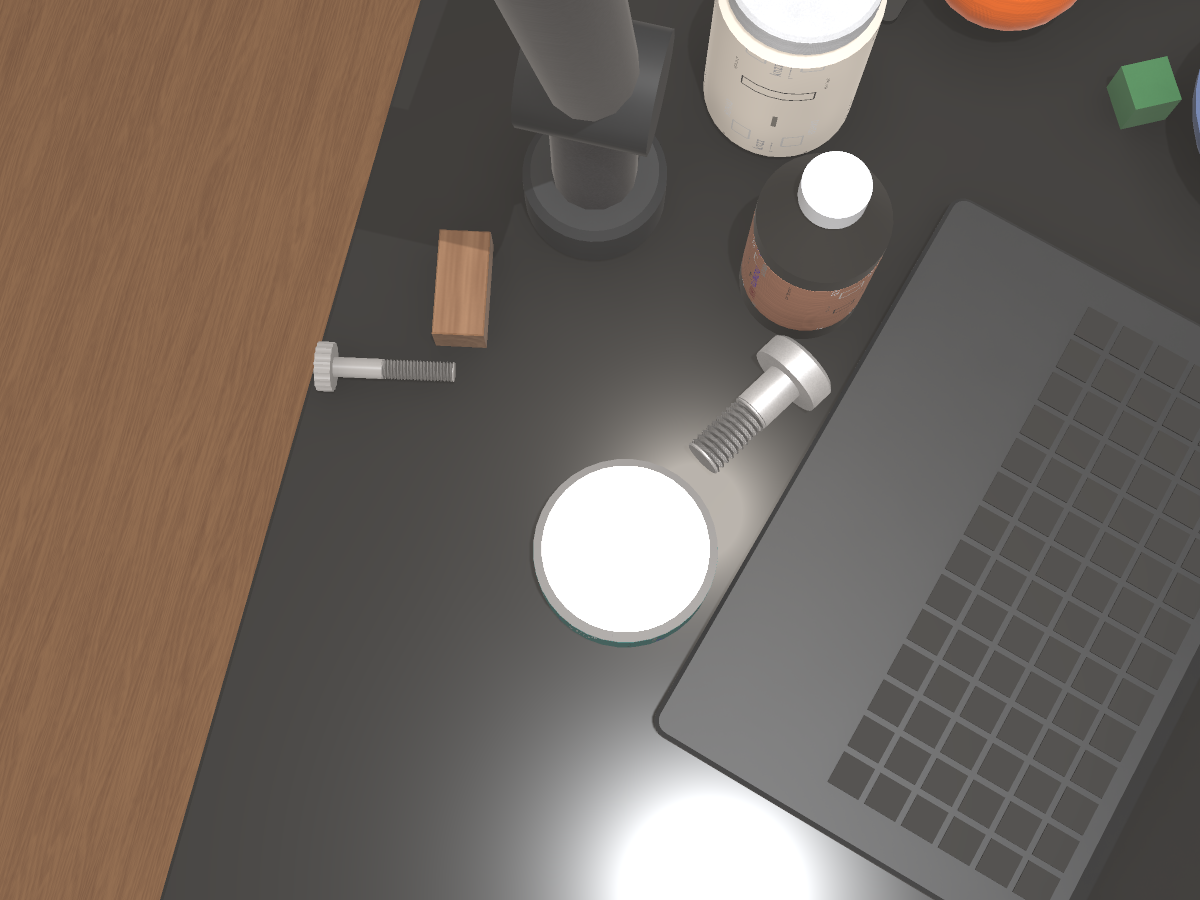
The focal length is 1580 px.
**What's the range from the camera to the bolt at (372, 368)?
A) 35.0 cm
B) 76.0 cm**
B) 76.0 cm

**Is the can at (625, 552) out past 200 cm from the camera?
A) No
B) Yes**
A) No

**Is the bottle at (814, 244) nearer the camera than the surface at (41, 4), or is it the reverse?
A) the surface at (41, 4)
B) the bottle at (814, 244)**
B) the bottle at (814, 244)

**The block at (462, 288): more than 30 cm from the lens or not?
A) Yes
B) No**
A) Yes

